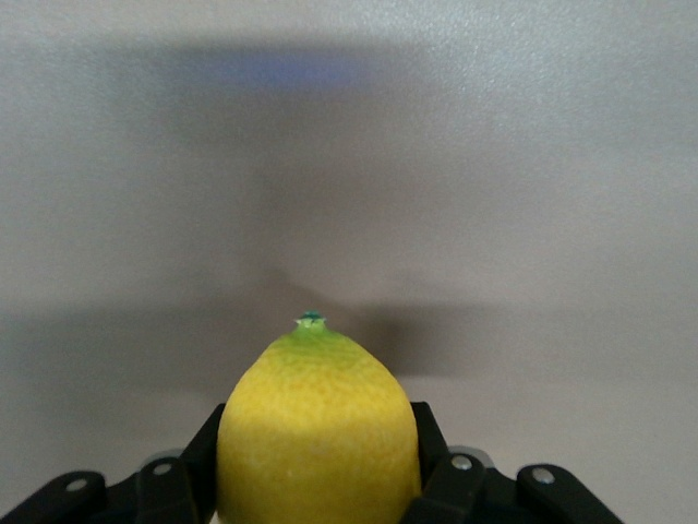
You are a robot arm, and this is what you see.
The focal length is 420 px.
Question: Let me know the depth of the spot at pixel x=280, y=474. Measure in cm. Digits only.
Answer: 10.1

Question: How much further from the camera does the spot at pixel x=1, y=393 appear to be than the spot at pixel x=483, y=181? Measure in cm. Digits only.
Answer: 5.0

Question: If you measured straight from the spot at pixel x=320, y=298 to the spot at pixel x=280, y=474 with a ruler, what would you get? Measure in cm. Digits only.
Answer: 8.4

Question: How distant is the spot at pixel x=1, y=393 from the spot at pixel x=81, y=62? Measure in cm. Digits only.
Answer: 16.6

